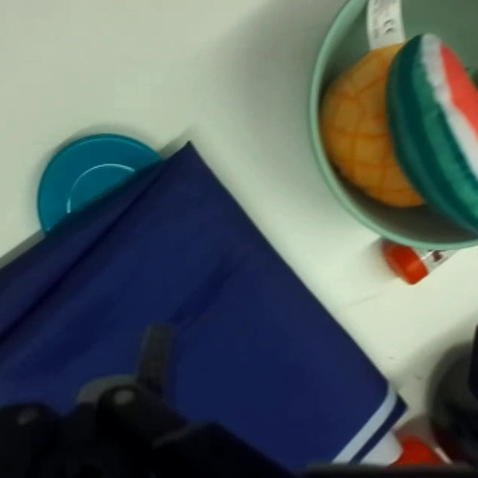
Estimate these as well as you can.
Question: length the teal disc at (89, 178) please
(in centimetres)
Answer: 8.0 cm

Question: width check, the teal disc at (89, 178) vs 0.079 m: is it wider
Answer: no

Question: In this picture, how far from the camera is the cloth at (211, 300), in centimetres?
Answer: 39.4 cm

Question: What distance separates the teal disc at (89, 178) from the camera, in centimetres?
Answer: 38.3 cm

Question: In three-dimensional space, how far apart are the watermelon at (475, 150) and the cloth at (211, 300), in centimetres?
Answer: 19.4 cm

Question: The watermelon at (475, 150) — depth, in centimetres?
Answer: 27.7 cm

